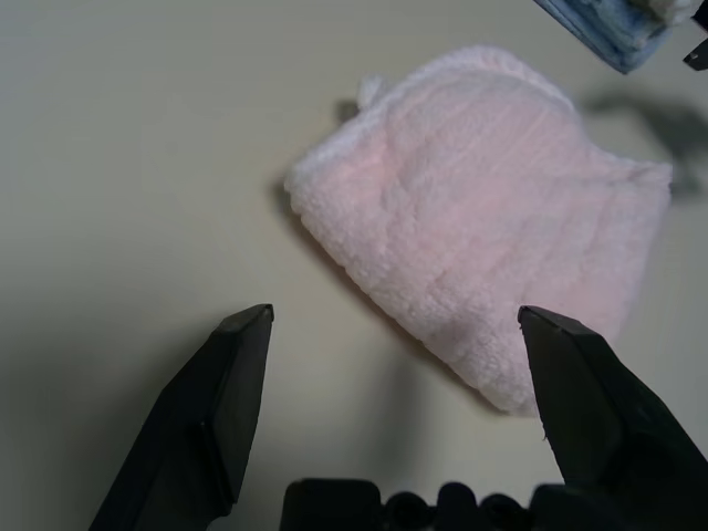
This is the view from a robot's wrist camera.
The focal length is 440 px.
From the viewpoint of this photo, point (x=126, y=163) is 0.162 m away.
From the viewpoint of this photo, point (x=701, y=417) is 0.224 m away.
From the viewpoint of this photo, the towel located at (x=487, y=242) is 0.171 m away.
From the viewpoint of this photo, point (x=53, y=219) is 0.142 m away.
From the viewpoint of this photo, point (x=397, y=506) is 0.067 m away.
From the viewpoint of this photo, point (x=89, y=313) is 0.134 m away.
